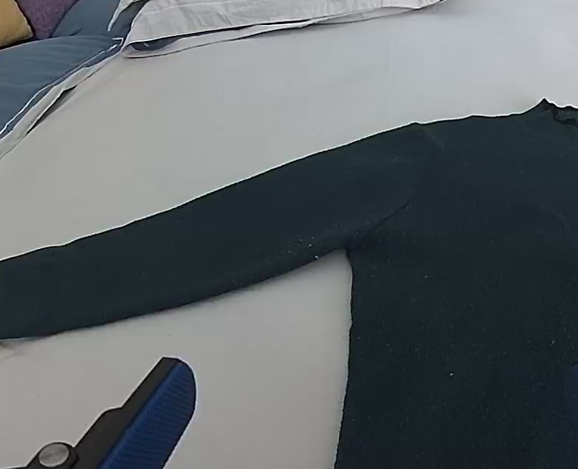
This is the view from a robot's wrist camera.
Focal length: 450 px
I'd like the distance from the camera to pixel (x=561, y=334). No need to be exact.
Maybe 25 cm.

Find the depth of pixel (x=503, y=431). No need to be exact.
That's 21 cm.

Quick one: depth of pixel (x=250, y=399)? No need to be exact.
Pixel (x=250, y=399) sits about 27 cm away.

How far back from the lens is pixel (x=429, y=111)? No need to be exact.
It's about 47 cm away.

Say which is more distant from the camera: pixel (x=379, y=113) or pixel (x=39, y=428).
I'd go with pixel (x=379, y=113).

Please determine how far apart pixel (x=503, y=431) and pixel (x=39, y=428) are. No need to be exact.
Close to 31 cm.

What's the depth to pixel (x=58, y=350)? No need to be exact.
It's about 32 cm away.

